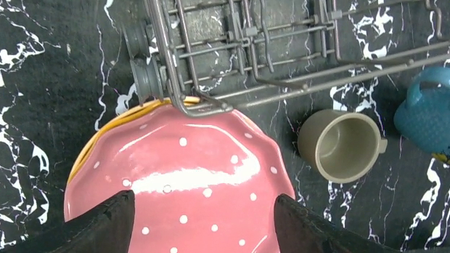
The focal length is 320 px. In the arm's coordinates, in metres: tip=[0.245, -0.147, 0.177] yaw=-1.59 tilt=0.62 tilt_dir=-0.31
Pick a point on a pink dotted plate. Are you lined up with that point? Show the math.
Pink dotted plate: at (199, 166)
Spot straight below the gripper: (176, 145)
Gap right in the image ~ 0.019 m
Gap up in the image ~ -0.020 m
Image right, in the arm's axes = (cos(yaw), sin(yaw)) = (cos(-1.59), sin(-1.59)) = (-0.019, -1.000)
Image up, in the arm's axes = (-sin(yaw), cos(yaw)) = (1.000, -0.019)
Move = gap right * image right + gap up * image up = 0.019 * (-0.019, -1.000) + (-0.020) * (1.000, -0.019) = (-0.020, -0.019) m
Target = tip + move = (0.245, -0.147) + (-0.020, -0.019) = (0.225, -0.166) m
Distance to move = sqrt((-0.020)**2 + (-0.019)**2) = 0.028 m
Lined up (within 0.02 m)? 0.028 >= 0.02, so no
